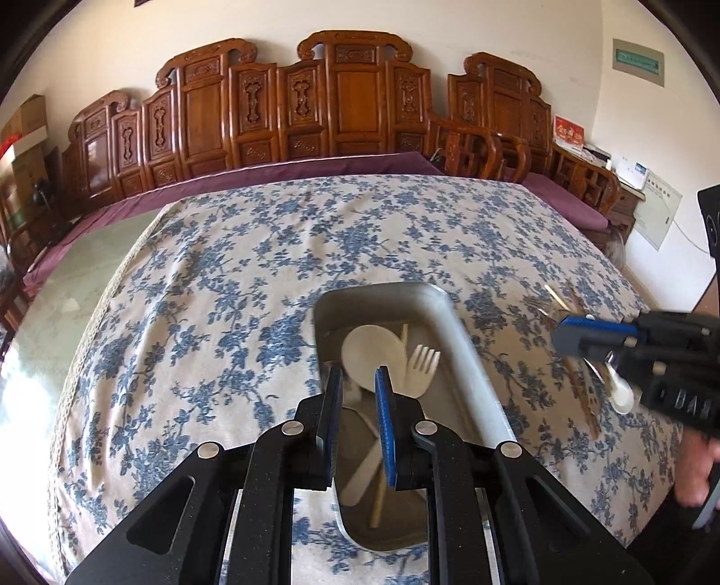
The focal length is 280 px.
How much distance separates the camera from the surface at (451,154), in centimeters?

Approximately 92.8 centimetres

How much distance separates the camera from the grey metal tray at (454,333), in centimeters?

Approximately 23.4 centimetres

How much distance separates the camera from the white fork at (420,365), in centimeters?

Approximately 24.1 centimetres

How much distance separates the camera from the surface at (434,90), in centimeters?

Approximately 101.3 centimetres

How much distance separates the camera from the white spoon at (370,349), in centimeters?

Approximately 23.2 centimetres

